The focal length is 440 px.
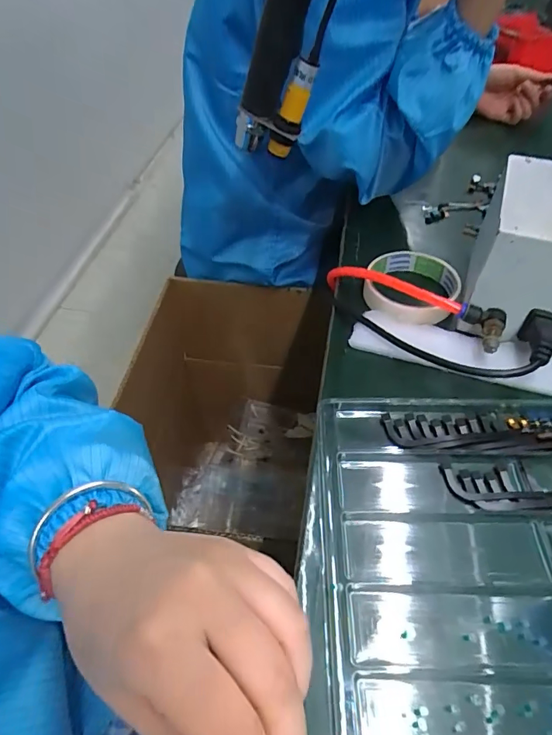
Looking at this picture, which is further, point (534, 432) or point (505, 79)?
point (505, 79)

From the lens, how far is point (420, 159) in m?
0.436

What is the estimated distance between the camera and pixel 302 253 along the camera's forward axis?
0.657 m

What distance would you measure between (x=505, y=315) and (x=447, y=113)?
7.36 inches

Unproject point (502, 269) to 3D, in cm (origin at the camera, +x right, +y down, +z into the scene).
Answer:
(16.6, -7.2, 32.2)

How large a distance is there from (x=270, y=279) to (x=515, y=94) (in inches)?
15.98

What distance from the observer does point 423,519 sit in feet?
0.912

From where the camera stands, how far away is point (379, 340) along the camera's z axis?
14.42 inches

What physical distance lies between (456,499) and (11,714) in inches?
11.67

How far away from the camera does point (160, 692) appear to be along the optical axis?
13.6 centimetres

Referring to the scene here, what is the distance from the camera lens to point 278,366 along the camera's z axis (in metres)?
0.848

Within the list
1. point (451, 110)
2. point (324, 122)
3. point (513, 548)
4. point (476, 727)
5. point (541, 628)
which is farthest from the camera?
point (324, 122)

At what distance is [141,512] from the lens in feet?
0.738

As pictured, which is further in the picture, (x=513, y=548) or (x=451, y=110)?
(x=451, y=110)

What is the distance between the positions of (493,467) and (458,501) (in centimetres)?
3.7

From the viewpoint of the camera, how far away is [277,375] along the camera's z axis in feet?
2.834

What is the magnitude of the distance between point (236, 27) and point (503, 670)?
0.525 meters

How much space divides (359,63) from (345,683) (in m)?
0.451

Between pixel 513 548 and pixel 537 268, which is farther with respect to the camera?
pixel 537 268

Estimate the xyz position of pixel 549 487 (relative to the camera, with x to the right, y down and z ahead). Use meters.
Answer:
(0.181, 0.079, 0.289)

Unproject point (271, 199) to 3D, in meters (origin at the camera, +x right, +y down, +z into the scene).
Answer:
(-0.007, -0.230, 0.598)

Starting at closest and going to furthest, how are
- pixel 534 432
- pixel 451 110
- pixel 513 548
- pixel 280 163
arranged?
pixel 513 548 < pixel 534 432 < pixel 451 110 < pixel 280 163

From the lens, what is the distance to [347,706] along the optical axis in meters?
0.216
